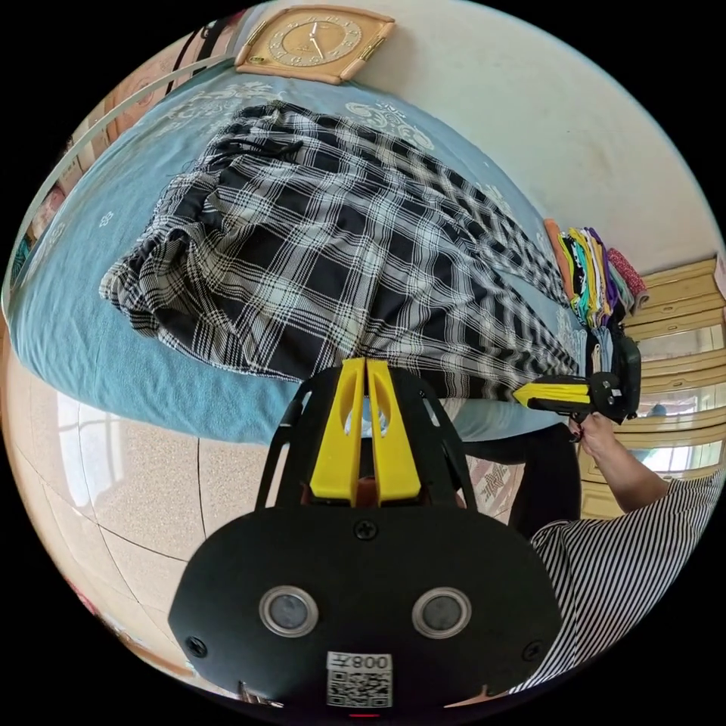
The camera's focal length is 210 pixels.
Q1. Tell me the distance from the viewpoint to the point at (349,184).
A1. 22.3 centimetres

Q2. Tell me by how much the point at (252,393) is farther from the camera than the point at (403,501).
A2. 10.6 centimetres

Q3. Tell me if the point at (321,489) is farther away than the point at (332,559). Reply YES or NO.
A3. YES

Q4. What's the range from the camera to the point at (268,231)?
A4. 17.8 centimetres

